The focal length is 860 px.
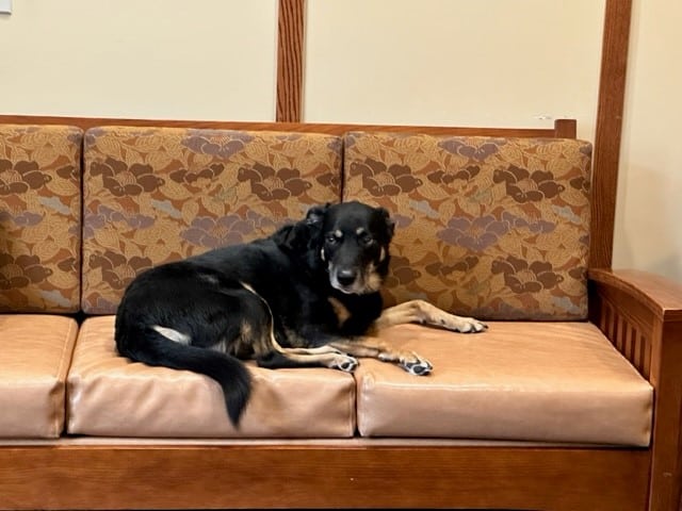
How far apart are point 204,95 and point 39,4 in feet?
2.01

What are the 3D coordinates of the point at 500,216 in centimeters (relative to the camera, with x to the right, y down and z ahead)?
(51, -13, 276)

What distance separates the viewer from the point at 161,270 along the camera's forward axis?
2379 millimetres

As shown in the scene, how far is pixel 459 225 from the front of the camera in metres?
2.75

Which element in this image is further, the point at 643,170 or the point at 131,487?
the point at 643,170

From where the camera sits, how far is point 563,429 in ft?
7.07

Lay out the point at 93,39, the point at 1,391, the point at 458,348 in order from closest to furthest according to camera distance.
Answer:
the point at 1,391 < the point at 458,348 < the point at 93,39

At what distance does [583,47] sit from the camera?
3033 millimetres

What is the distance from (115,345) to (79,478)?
14.5 inches

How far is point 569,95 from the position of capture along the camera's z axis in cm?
306

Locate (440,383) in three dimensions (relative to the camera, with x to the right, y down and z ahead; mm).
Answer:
(248, 319, 2129)

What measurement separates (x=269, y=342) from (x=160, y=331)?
284 mm

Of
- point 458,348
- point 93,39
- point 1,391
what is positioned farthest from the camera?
point 93,39

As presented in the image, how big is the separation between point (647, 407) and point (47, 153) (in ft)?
6.22

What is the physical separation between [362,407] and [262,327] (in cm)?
35

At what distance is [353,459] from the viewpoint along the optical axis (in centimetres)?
217

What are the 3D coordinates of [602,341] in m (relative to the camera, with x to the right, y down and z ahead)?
(0.78, 0.26, 2.56)

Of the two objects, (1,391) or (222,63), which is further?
(222,63)

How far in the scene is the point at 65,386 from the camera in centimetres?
210

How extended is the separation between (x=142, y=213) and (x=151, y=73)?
565 mm

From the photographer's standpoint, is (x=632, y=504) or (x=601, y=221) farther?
(x=601, y=221)

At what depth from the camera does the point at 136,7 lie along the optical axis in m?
2.91

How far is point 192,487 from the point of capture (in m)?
2.16
